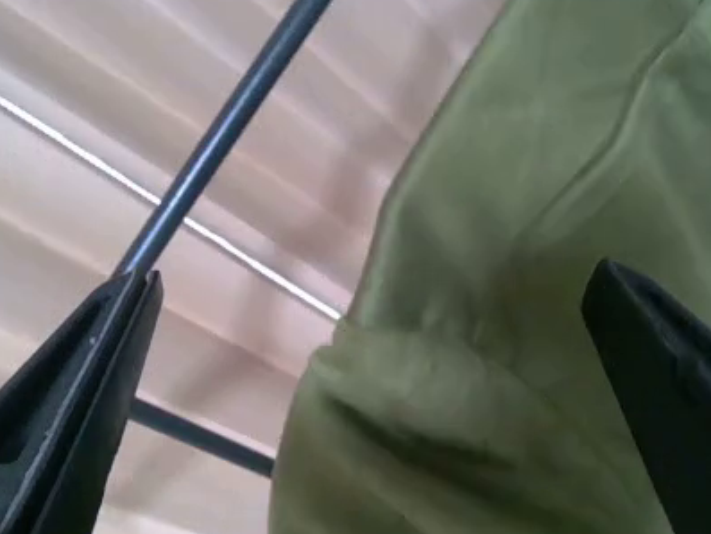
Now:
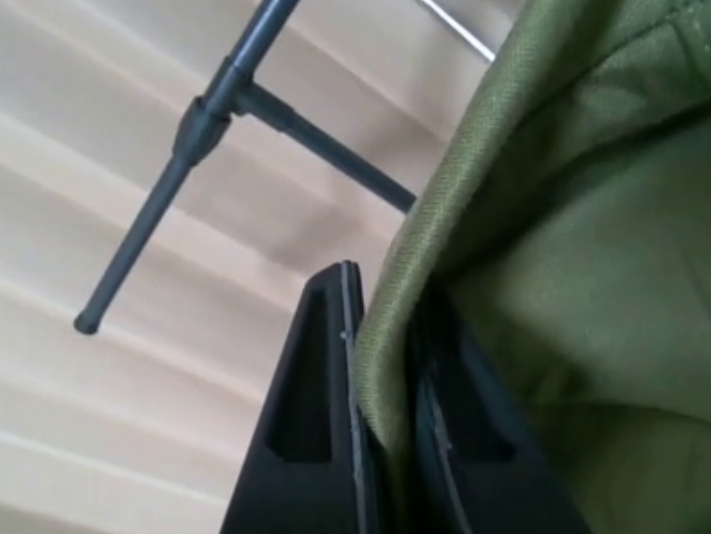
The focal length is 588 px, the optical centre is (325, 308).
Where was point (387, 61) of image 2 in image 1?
[211, 305]
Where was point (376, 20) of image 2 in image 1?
[197, 273]
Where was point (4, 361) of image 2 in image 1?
out of view
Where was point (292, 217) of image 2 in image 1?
[130, 456]
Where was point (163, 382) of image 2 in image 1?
out of view
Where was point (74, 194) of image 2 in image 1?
out of view
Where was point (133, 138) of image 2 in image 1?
out of view
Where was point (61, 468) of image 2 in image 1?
out of view
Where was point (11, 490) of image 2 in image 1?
out of view
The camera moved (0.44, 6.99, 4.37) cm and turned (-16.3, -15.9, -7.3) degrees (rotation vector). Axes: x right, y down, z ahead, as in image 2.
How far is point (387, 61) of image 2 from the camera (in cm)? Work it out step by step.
In image 1: (211, 305)
Lens distortion: small
Corrected for the turn = (211, 305) rotated by (16.3, 15.9, 7.3) degrees = (387, 129)
Parallax in y = 129 - 61 = 68 px
Pixels from centre = 129 - 308 = -179 px
Depth = (focal length · move down - pixels from centre · move ahead) / parallax = (588 · 6.99 - (-179) · 4.37) / 68 = (4110.12 - (-782.23)) / 68 = 4892.35 / 68 = 71.9 cm
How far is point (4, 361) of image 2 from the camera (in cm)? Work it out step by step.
In image 1: out of view, so can't triangulate
Depth ≈ 96.0 cm
